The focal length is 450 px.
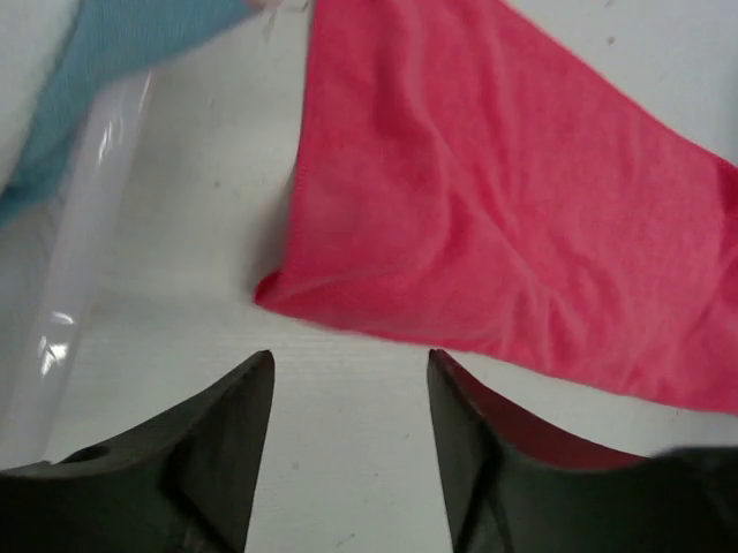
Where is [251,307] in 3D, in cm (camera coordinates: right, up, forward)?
(-7.5, -1.6, 27.0)

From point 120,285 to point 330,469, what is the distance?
0.602ft

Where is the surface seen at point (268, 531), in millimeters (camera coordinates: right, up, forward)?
(-74, -171, 303)

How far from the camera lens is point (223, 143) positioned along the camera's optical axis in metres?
0.247

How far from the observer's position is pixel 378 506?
339 millimetres

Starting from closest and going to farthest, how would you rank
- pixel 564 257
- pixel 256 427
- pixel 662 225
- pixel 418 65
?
pixel 256 427
pixel 418 65
pixel 564 257
pixel 662 225

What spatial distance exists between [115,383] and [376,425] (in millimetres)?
171

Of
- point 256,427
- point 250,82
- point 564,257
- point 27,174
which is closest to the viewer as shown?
point 256,427

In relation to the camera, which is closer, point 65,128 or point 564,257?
point 65,128

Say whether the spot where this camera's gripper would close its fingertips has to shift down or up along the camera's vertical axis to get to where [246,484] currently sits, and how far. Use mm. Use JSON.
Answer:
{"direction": "down", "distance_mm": 27}

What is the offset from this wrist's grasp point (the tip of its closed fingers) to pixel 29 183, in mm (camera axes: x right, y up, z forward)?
(-123, 61, 19)

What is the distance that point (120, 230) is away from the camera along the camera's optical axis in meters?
0.234

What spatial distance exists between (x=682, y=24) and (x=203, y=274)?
44.2 centimetres

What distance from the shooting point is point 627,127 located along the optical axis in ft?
1.238

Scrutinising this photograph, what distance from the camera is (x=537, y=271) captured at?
0.361m

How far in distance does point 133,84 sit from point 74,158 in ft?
0.098

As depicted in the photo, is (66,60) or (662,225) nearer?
(66,60)

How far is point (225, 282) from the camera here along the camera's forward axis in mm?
261

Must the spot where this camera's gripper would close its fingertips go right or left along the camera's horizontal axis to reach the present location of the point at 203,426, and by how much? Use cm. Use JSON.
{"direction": "left", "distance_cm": 2.5}

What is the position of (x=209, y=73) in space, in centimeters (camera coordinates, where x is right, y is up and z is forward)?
(-8.9, 11.1, 23.8)

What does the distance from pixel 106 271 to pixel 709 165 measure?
519 mm

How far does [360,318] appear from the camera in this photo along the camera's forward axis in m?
0.302

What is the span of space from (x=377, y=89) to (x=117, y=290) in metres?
0.191

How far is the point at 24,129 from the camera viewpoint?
5.45 inches

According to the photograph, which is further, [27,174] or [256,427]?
[27,174]

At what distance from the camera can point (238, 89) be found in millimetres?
245

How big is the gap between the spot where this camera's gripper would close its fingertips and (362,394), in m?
0.175
